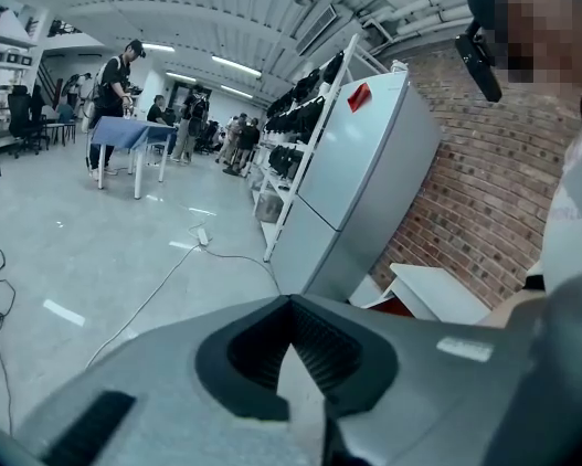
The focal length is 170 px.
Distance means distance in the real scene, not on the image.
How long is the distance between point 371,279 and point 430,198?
2.311 ft

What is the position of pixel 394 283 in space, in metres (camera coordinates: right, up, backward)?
(0.377, -0.190, -0.553)

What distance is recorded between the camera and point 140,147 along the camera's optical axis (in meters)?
1.106

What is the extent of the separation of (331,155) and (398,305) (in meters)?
0.827

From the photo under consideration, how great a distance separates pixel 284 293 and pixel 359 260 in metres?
0.550

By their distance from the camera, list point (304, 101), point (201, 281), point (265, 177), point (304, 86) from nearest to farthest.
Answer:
point (201, 281) < point (304, 86) < point (304, 101) < point (265, 177)

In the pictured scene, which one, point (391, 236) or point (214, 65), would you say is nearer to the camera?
point (391, 236)

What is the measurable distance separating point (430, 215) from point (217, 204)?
2171mm

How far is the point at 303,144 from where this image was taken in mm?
1169

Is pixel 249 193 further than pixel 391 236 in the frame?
Yes

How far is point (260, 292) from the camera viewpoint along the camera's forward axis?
45.60 inches

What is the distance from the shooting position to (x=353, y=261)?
1022 mm

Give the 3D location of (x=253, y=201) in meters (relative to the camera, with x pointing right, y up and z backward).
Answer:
(-0.611, 0.509, -2.628)

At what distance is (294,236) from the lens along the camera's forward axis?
113.7 cm

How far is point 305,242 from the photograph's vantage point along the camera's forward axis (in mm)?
1018

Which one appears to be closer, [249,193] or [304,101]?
[304,101]

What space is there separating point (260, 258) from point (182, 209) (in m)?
1.025

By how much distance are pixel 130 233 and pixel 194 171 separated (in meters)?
2.229

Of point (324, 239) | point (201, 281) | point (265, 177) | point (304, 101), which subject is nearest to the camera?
point (324, 239)

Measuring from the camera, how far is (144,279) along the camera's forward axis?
0.800m

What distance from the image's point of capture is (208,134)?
433.4 cm

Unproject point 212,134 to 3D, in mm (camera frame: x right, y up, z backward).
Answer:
(-2500, 3111, -4424)

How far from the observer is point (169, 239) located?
46.23 inches
